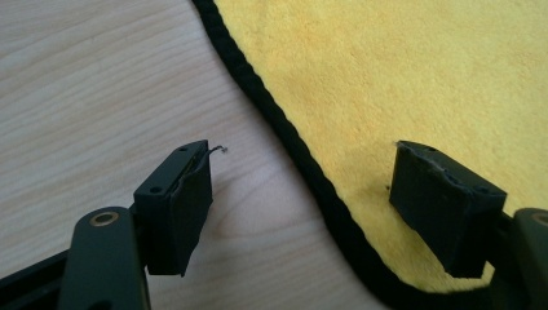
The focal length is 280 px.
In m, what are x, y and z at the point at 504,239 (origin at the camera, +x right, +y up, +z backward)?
(0.051, -0.019, -0.062)

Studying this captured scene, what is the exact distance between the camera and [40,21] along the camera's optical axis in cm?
14.9

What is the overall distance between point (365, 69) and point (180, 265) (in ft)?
0.384

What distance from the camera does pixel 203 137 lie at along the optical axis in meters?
0.121

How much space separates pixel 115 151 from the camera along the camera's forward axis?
0.389ft

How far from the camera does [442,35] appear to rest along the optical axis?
0.144m

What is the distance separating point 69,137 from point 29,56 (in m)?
0.056

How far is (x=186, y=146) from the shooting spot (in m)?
0.089

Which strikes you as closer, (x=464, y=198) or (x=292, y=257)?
(x=464, y=198)

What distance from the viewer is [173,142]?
0.120m

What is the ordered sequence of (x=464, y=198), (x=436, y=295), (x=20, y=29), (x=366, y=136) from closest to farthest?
(x=464, y=198)
(x=436, y=295)
(x=366, y=136)
(x=20, y=29)

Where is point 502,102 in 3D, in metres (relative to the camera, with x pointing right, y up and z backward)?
(0.105, 0.024, -0.128)

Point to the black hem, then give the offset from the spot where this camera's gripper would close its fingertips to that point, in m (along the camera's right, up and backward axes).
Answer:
(309, 175), offset (0.004, -0.006, -0.002)

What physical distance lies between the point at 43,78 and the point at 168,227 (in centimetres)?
12.3

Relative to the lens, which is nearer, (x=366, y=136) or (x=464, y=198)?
(x=464, y=198)

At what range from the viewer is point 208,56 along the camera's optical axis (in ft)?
0.456

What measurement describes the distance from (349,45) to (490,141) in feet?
0.253

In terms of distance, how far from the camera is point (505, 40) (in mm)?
143
